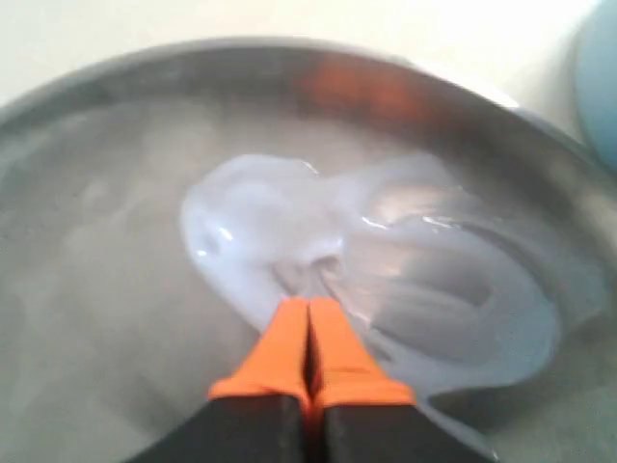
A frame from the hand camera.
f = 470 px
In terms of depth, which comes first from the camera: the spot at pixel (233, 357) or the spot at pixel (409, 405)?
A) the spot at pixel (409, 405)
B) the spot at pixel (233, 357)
A) the spot at pixel (409, 405)

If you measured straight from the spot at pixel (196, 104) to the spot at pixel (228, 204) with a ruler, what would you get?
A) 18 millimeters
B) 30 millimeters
B) 30 millimeters

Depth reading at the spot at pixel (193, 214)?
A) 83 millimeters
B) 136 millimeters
B) 136 millimeters

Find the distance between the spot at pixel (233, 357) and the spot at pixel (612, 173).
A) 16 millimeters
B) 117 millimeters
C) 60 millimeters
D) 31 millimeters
B) 117 millimeters

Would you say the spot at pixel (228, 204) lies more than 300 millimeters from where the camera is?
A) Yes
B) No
B) No

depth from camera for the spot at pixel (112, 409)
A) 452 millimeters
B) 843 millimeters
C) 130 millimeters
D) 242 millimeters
C) 130 millimeters

